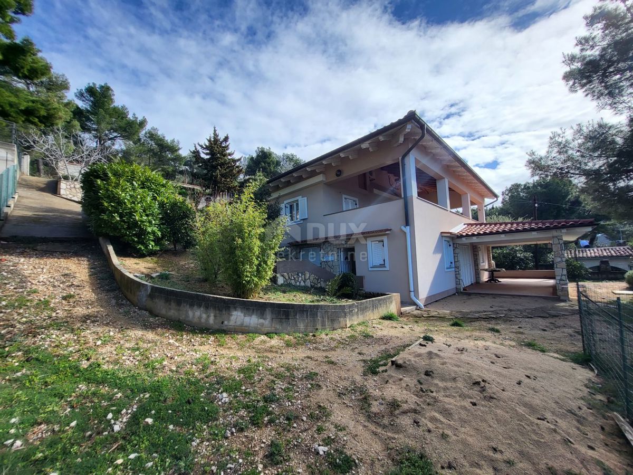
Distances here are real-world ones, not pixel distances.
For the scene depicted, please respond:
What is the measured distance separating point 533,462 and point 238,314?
463cm

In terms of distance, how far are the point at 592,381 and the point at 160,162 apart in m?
34.5

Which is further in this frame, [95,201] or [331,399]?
[95,201]

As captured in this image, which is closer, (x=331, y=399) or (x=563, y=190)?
(x=331, y=399)

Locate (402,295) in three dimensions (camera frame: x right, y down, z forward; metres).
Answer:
(3.23, 2.18, 9.31)

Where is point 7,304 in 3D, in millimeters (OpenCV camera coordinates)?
(-5886, 1270, 4734)

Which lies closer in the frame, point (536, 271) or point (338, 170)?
point (338, 170)

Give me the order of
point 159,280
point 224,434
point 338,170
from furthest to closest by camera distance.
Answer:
point 338,170, point 159,280, point 224,434

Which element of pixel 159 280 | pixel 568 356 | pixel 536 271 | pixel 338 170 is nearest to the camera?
pixel 568 356

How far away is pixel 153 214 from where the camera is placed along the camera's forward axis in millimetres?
8477

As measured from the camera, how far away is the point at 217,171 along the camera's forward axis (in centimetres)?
1811

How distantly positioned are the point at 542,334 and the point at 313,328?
537 centimetres

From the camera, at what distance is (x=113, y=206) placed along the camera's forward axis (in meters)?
7.66

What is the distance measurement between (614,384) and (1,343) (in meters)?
8.50

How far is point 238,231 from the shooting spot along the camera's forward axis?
20.4ft

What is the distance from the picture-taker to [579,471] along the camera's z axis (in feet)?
6.75

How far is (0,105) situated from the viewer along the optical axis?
188 inches

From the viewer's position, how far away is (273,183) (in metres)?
14.2

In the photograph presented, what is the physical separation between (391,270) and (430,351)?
18.6 ft

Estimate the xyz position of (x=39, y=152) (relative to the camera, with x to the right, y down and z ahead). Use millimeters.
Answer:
(-21670, -6619, 19453)

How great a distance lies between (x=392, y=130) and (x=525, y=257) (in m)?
19.3

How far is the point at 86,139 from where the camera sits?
22.3 meters

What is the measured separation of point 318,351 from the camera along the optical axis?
15.3 feet
